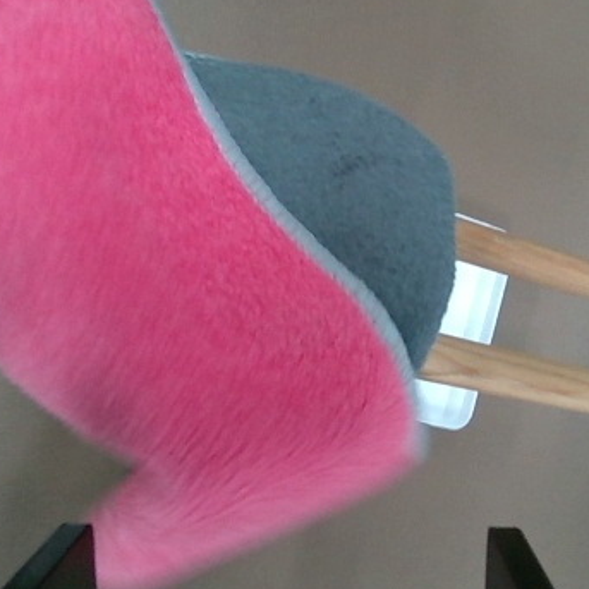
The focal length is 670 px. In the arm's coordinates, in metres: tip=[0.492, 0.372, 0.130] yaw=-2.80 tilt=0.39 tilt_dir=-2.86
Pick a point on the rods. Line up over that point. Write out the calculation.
Rods: at (558, 382)
Spot straight below the gripper: (277, 515)
Gap right in the image ≈ 0.090 m
Gap up in the image ≈ 0.027 m
Image right, in the arm's axes = (cos(yaw), sin(yaw)) = (cos(-2.80), sin(-2.80)) = (-0.942, -0.335)
Image up, in the arm's axes = (-sin(yaw), cos(yaw)) = (0.335, -0.942)
Move = gap right × image right + gap up × image up = 0.090 × (-0.942, -0.335) + 0.027 × (0.335, -0.942) = (-0.076, -0.056) m
Goal = tip + move = (0.492, 0.372) + (-0.076, -0.056) = (0.416, 0.316) m
Length of the move = √((-0.076)² + (-0.056)²) = 0.094 m
Lined up already (within 0.02 m)? 0.094 ≥ 0.02, so no
